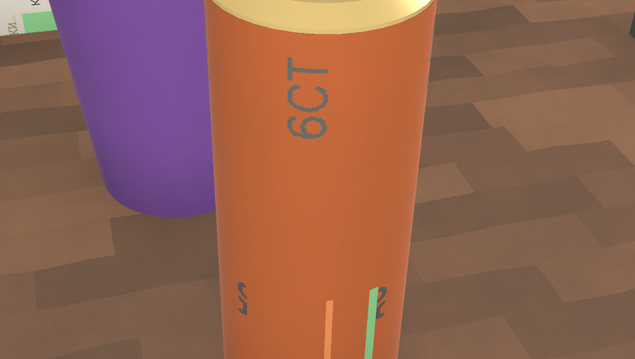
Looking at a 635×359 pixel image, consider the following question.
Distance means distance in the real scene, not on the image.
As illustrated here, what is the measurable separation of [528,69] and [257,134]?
0.26 meters

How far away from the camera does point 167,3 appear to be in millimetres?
277

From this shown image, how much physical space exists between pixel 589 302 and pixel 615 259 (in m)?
0.03

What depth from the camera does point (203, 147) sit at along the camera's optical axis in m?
0.32

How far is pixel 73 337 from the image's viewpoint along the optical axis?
292 mm

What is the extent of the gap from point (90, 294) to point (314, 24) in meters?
0.16

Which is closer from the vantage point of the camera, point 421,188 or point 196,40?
point 196,40

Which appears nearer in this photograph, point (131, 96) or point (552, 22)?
point (131, 96)

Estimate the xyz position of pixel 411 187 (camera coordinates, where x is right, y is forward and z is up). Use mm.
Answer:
(24, 229, -2)

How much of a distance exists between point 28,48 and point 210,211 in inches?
6.23

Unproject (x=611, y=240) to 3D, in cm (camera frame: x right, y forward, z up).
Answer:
(10.8, 33.6, -2.2)

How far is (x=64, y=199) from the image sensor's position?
34.8 cm

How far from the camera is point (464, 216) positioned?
0.35 metres

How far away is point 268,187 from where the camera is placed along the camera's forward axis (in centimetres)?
21.3

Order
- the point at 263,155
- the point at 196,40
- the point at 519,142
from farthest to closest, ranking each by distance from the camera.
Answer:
the point at 519,142 > the point at 196,40 > the point at 263,155

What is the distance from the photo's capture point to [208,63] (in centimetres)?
21.4

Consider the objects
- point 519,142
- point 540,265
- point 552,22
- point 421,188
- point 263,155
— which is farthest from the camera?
point 552,22

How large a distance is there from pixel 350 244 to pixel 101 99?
0.417 ft

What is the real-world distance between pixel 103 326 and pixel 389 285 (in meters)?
0.11

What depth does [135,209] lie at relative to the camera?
343 millimetres

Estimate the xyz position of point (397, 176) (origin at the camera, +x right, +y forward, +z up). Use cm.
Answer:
(1.9, 21.8, 0.1)

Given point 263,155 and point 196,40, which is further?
point 196,40

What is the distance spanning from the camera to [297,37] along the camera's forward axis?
0.19 metres
